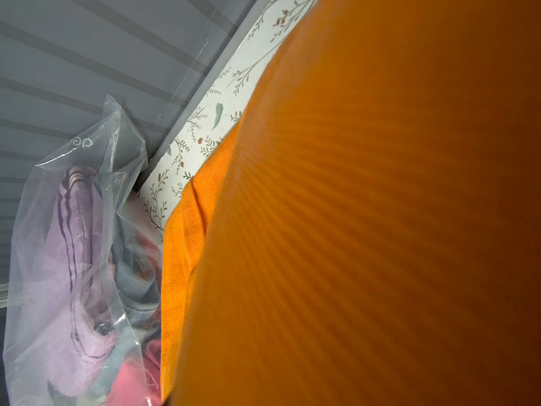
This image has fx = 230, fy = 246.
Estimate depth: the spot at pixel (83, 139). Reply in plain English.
The spot at pixel (83, 139) appears at a camera distance of 10.7 in.
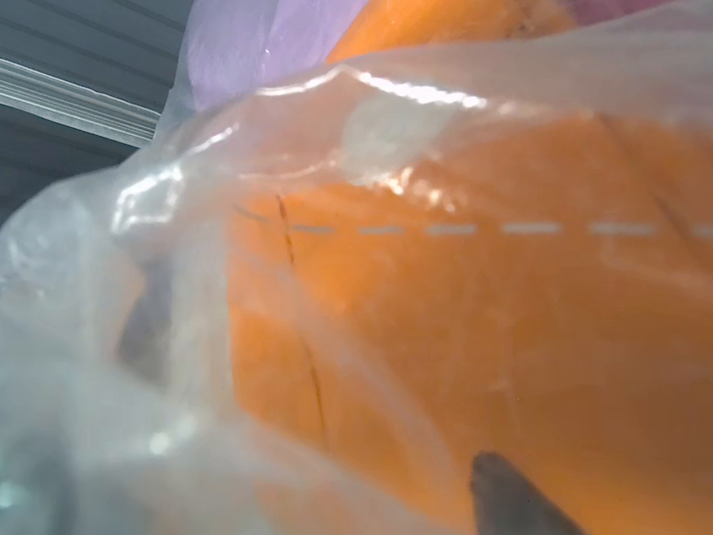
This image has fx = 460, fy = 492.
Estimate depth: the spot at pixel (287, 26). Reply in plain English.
The spot at pixel (287, 26) appears at a camera distance of 9.4 in.
